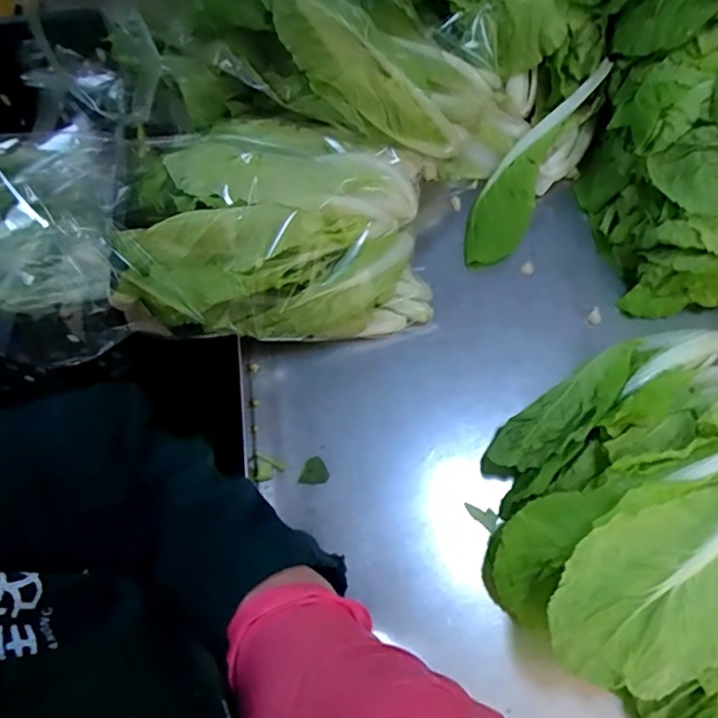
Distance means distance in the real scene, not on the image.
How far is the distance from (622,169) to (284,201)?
413mm

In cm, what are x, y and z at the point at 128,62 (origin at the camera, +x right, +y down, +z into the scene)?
(-22.4, -28.8, 55.4)

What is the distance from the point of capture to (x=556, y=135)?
701mm

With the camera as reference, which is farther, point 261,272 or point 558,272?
point 558,272

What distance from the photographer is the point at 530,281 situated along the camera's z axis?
26.28 inches

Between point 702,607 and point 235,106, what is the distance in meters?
0.662

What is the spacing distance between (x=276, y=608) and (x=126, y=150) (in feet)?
1.543

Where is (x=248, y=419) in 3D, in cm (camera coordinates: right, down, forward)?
(-11.4, 6.3, 59.0)

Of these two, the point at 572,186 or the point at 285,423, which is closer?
the point at 285,423

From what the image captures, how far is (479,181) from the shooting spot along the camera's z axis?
714mm

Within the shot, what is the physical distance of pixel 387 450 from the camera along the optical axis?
0.580m

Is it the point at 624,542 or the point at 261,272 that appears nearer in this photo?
the point at 624,542

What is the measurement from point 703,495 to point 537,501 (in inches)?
5.50

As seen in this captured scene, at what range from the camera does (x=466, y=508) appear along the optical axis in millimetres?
553

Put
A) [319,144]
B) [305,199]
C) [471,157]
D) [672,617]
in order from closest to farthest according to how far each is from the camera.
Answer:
[672,617] < [305,199] < [319,144] < [471,157]

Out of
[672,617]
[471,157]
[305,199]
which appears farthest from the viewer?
[471,157]

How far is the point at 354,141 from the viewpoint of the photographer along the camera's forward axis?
64.8cm

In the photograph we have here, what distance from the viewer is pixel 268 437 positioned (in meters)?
0.586

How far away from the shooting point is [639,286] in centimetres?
64.4

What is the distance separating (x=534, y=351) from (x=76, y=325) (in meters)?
0.462

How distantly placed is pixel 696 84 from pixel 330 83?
399mm

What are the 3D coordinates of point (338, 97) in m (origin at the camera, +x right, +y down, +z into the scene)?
(-0.021, -0.276, 0.599)

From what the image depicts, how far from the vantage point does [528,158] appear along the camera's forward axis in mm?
703
